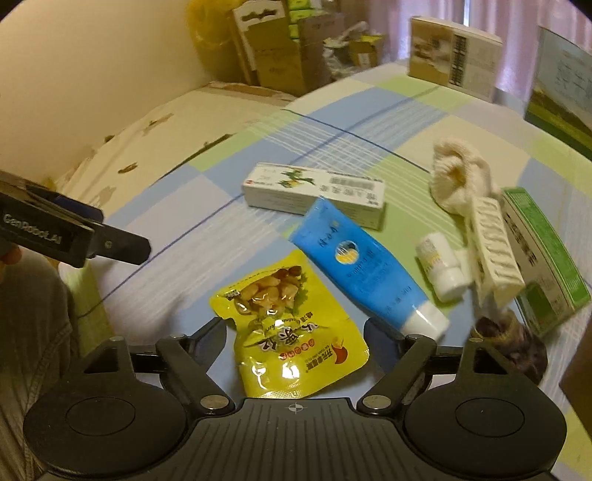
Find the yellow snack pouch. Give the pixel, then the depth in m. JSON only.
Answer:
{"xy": [288, 329], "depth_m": 0.157}

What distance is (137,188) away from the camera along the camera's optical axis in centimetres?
82.5

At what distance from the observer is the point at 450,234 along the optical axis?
0.209 m

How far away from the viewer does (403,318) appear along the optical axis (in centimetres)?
15.0

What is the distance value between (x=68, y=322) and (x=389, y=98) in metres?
0.507

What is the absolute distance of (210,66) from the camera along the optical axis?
1234 millimetres

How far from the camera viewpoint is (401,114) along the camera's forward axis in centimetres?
33.6

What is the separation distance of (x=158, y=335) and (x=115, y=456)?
0.166 meters

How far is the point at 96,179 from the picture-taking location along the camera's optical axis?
958mm

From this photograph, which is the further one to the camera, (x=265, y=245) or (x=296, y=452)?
(x=265, y=245)

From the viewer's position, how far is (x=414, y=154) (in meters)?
0.278

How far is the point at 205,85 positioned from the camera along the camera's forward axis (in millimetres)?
1329

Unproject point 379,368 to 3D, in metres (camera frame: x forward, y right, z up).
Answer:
(0.154, 0.052, -0.069)

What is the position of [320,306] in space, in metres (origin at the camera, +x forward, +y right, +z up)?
(0.168, 0.016, -0.031)

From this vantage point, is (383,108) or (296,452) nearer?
(296,452)

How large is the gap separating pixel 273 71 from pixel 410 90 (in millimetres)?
854

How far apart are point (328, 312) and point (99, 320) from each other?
7.77 inches

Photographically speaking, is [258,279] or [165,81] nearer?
[258,279]

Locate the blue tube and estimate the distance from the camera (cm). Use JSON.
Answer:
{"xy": [359, 266], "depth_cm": 18.6}
